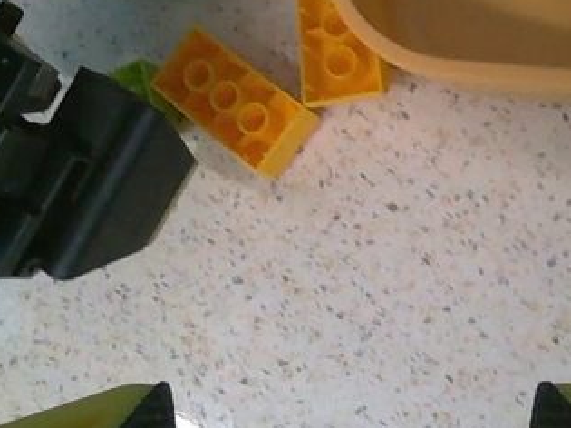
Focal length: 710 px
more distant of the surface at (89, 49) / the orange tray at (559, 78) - the surface at (89, 49)
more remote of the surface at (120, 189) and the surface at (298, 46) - the surface at (298, 46)
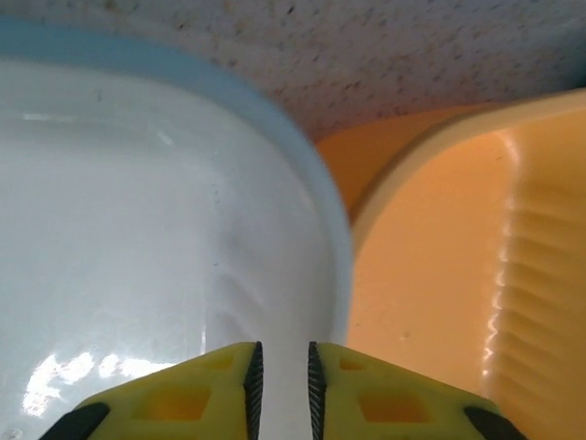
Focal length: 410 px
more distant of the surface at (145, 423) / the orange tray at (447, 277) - the orange tray at (447, 277)
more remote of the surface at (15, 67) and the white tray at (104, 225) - the white tray at (104, 225)
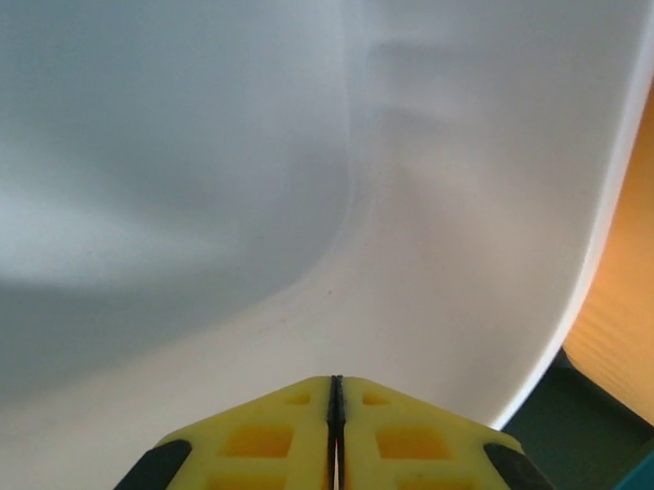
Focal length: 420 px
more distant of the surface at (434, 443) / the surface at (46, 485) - the surface at (46, 485)
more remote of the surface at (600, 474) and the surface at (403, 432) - the surface at (600, 474)
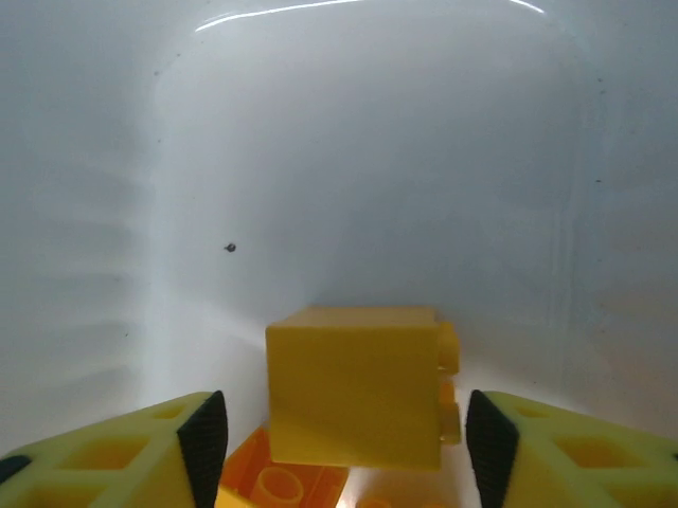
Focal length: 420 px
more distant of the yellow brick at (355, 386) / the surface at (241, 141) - the surface at (241, 141)
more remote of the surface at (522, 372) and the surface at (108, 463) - the surface at (522, 372)
